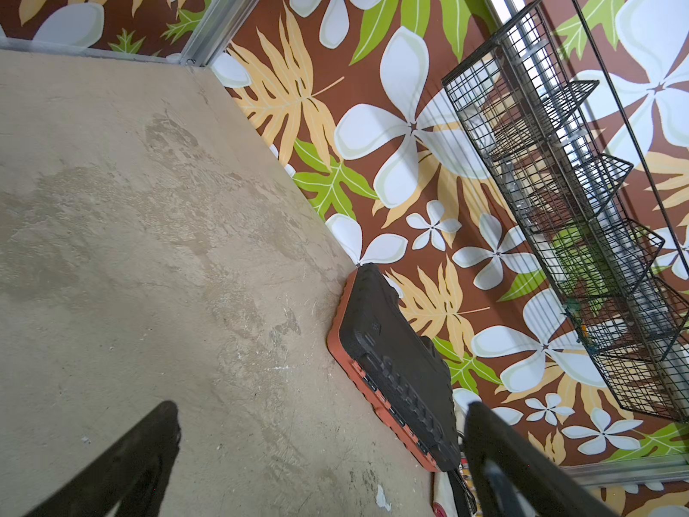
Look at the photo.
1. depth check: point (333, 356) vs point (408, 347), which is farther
point (408, 347)
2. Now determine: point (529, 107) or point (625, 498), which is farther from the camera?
point (625, 498)
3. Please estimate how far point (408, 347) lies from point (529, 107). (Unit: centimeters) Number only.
36.4
